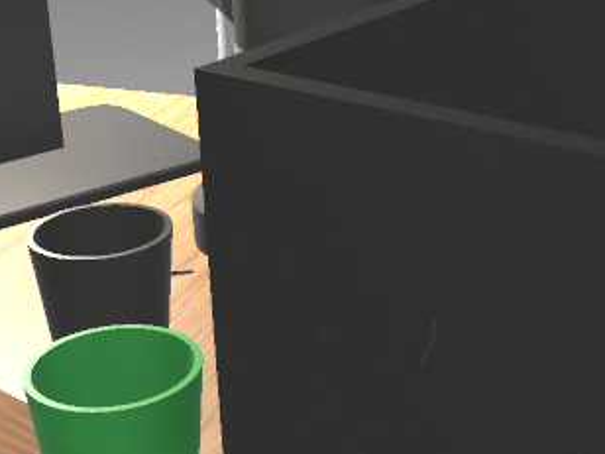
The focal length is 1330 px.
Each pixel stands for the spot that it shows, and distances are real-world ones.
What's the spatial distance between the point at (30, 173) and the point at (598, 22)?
19 inches.
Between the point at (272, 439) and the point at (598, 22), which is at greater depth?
The point at (598, 22).
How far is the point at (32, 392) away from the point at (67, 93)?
27 inches.
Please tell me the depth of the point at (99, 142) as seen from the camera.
39 inches.
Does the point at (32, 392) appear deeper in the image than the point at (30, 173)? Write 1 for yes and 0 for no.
0
